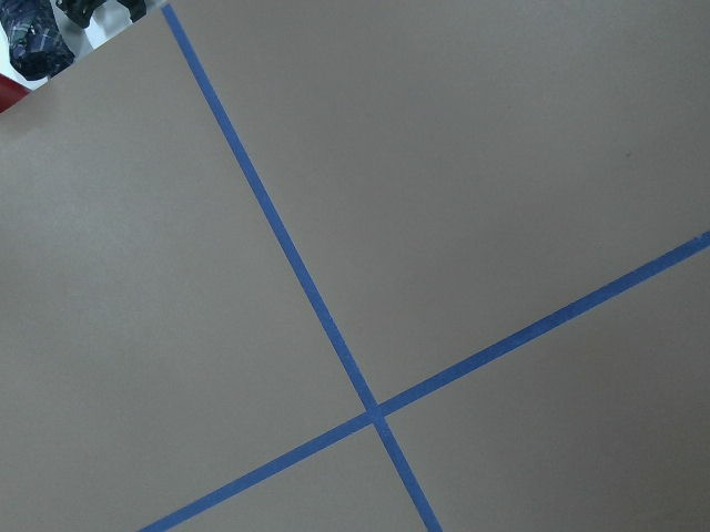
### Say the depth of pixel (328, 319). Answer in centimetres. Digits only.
40.8

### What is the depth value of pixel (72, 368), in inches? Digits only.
17.5

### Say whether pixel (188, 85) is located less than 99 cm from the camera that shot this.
Yes.

